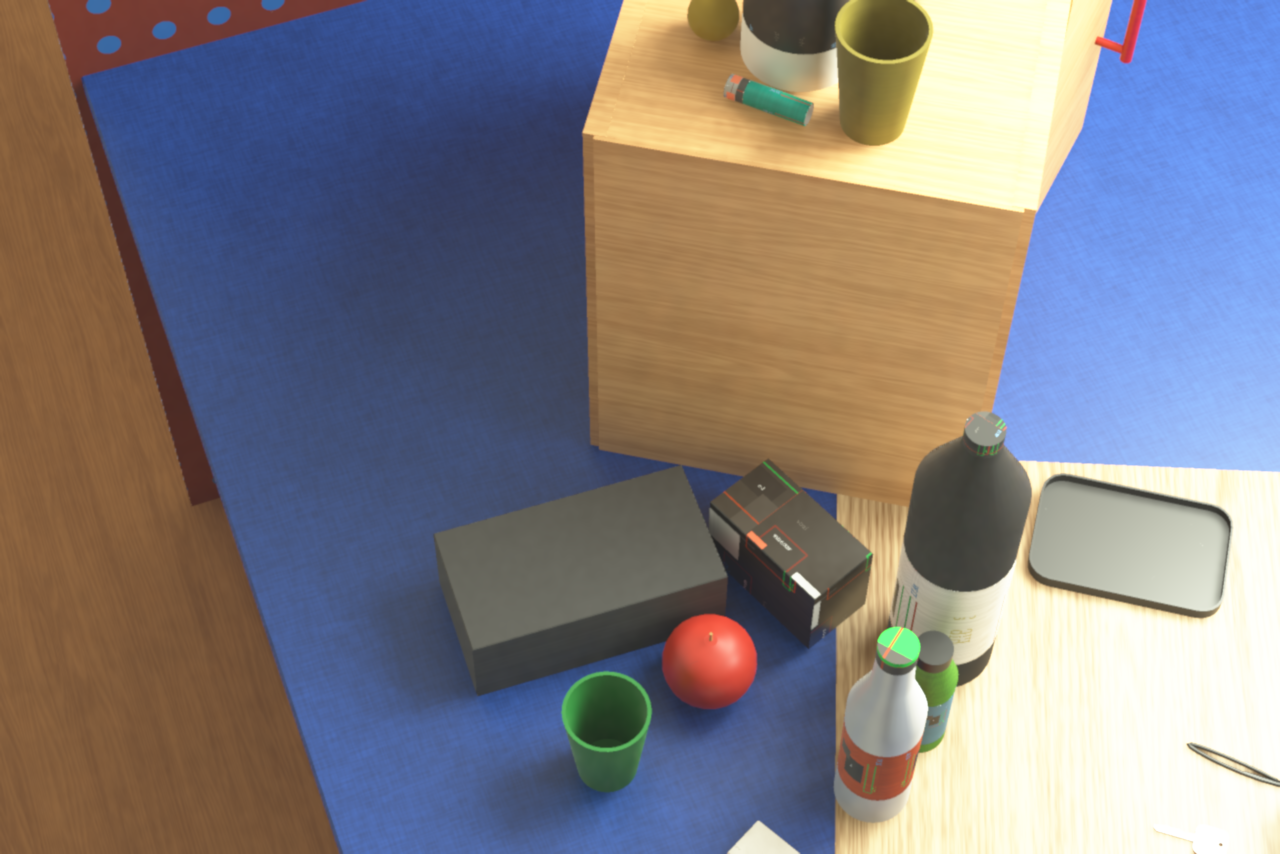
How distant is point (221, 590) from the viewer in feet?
9.443

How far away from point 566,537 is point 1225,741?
1.819ft

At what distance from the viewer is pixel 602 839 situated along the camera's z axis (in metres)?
1.859

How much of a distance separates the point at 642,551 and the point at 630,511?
1.55 inches

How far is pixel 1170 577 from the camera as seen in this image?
6.528 feet

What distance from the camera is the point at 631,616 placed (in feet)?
6.248

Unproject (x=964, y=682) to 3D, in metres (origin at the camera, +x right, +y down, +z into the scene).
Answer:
(0.264, 0.208, 1.932)

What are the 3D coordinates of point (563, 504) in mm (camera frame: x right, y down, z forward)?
(-63, 63, 1941)

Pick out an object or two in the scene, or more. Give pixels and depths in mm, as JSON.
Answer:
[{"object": "ball", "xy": [713, 18], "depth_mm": 1754}, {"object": "bottle", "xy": [962, 542], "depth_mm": 1748}]

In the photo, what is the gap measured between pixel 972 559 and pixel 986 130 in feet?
1.039

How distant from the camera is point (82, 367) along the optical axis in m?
3.066

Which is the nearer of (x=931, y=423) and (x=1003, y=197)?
(x=1003, y=197)

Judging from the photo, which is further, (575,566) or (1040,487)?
(1040,487)

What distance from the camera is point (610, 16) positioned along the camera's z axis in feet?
7.738

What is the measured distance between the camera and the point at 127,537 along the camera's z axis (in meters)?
2.920

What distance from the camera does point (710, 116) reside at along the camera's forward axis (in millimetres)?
1742

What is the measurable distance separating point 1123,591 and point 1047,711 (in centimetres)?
13.3

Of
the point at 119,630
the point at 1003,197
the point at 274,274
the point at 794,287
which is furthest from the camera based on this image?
the point at 119,630
